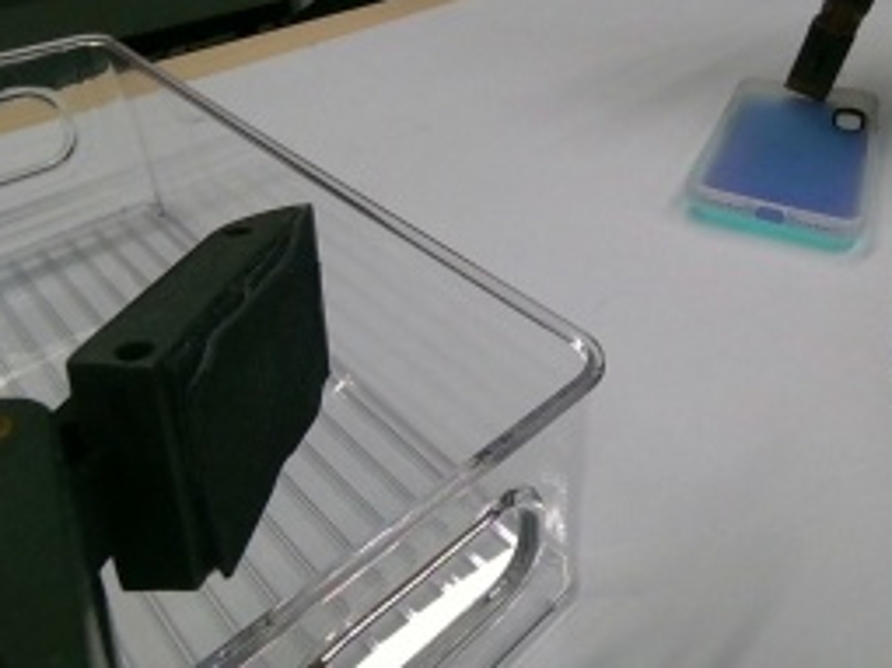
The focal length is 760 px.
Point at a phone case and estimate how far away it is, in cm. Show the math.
Position in the image: (781, 173)
Opposite edges: (700, 154), (871, 173)
Size in the image = √((871 - 700)² + (173 - 154)²) = 172 px
Physical size ≈ 7.9 cm
Distance from the camera = focal length · physical size / size in the image = 760 · 7.9 / 172 = 34.9 cm
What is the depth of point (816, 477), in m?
0.215
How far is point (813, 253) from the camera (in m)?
0.304
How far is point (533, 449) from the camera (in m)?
0.134
